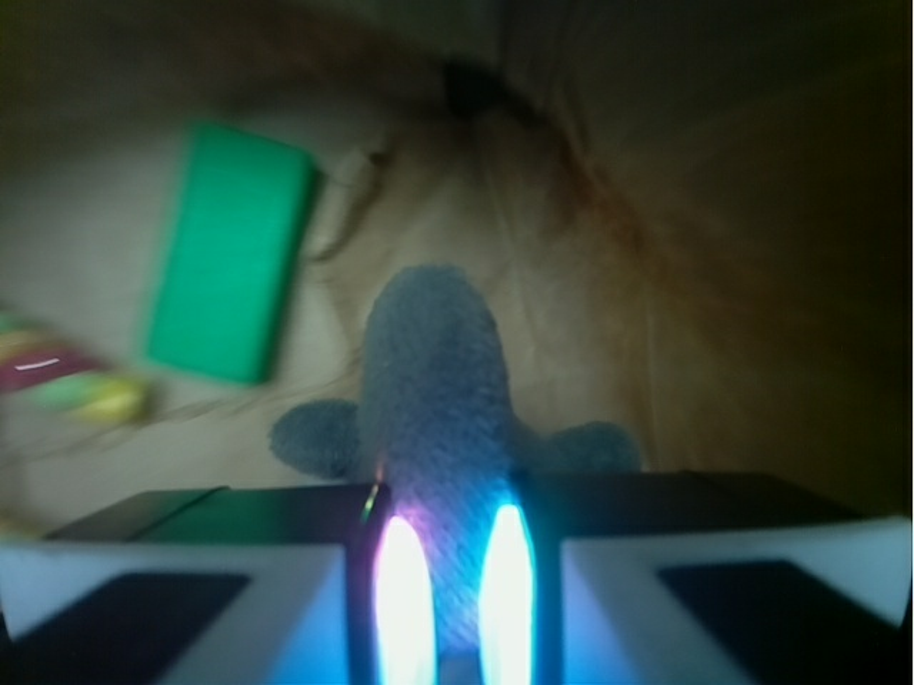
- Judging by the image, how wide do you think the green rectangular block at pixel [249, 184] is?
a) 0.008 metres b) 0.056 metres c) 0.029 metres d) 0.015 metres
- c
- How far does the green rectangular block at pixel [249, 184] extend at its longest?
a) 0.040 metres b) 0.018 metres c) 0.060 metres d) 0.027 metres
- c
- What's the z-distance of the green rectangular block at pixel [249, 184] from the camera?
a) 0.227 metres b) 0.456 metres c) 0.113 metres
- c
